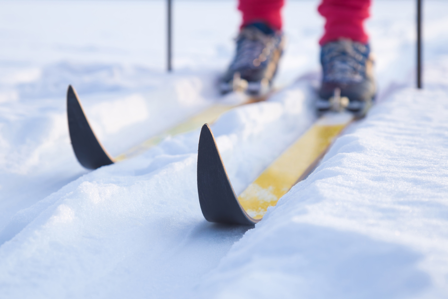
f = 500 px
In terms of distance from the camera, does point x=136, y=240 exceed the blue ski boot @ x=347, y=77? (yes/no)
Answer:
No.
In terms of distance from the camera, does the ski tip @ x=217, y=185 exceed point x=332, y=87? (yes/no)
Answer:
No.
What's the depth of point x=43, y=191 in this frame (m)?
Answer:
0.660 metres.
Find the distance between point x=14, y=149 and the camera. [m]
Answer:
0.740 metres.
